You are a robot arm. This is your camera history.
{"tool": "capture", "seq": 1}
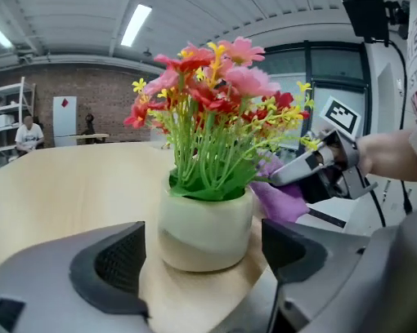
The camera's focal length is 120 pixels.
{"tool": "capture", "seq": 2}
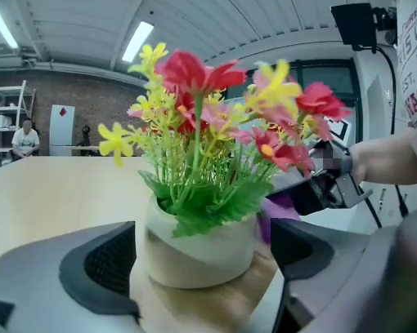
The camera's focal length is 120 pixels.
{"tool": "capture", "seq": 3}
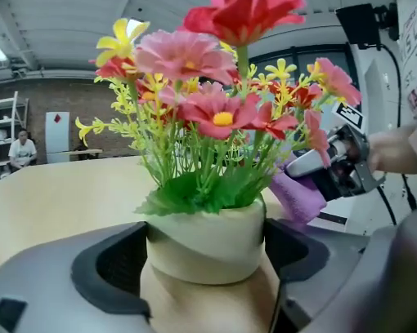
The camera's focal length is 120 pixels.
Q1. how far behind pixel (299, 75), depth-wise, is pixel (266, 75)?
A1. Looks like 45.1 cm.

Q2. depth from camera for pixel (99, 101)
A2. Approximately 238.4 cm.

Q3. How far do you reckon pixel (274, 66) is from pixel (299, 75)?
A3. Straight line: 55.2 cm.

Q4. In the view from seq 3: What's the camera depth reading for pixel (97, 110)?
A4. It's roughly 241.2 cm from the lens.

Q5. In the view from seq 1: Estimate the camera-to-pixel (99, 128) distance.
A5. Approximately 254.3 cm.

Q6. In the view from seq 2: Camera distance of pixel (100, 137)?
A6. The depth is 261.0 cm.

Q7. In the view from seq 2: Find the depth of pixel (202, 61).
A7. It's 240.7 cm away.

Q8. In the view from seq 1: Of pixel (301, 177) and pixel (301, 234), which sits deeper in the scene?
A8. That's pixel (301, 177).

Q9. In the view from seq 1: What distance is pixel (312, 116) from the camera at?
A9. Estimated at 149.7 cm.

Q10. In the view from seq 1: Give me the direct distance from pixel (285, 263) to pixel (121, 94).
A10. roughly 416.3 cm

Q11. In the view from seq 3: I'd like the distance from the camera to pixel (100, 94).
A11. Looks like 235.5 cm.

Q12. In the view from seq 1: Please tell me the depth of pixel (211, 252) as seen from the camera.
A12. That's 9.9 cm.

